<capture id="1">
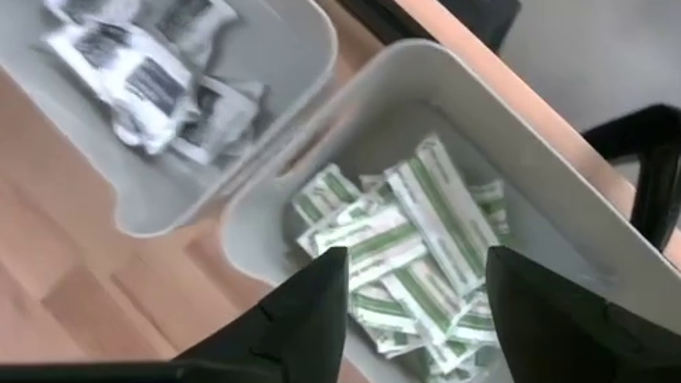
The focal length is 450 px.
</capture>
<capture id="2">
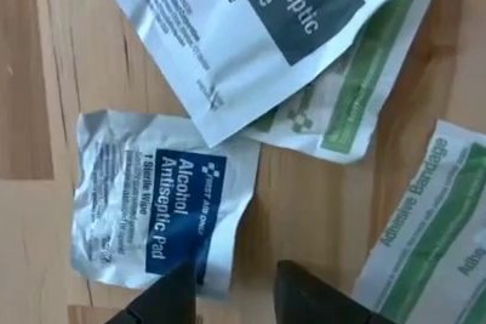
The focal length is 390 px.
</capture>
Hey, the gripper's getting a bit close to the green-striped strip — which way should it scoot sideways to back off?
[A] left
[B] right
[A]

